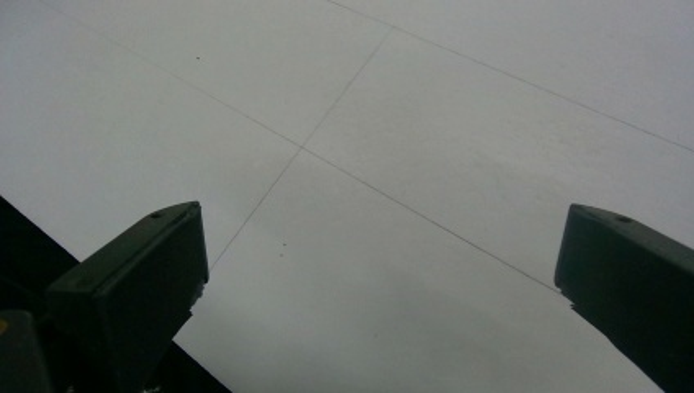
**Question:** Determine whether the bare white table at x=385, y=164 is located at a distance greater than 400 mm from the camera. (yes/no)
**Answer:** No.

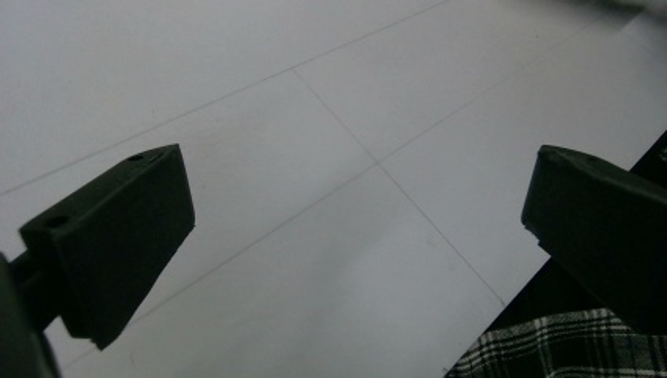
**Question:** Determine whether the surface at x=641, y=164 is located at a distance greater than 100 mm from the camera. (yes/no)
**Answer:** Yes.

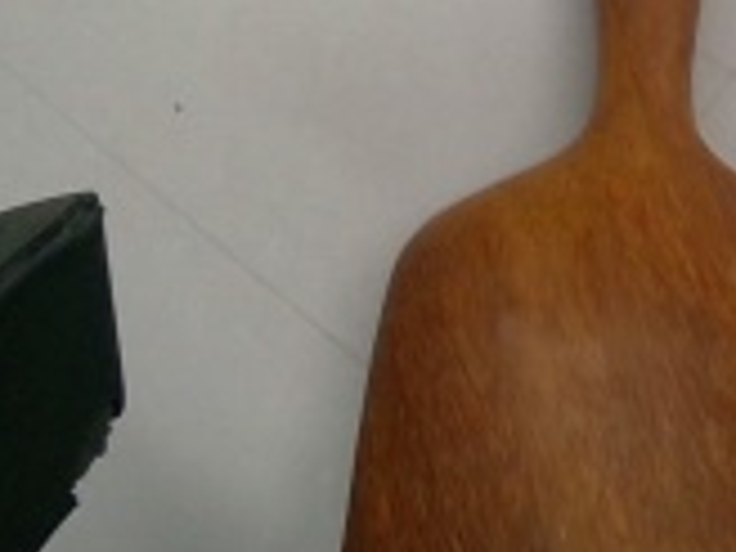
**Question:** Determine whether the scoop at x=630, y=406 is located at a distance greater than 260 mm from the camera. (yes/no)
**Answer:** No.

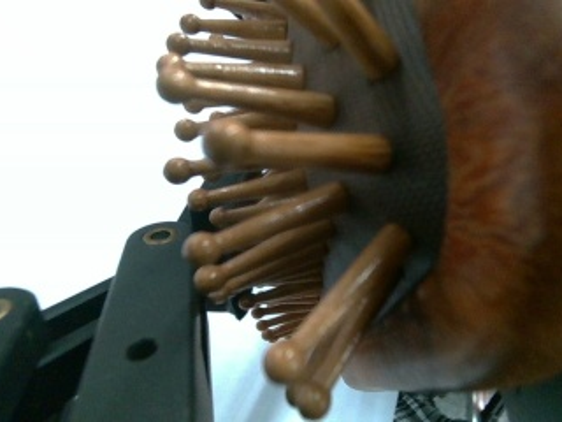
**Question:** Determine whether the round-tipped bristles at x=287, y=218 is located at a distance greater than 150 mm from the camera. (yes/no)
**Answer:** No.

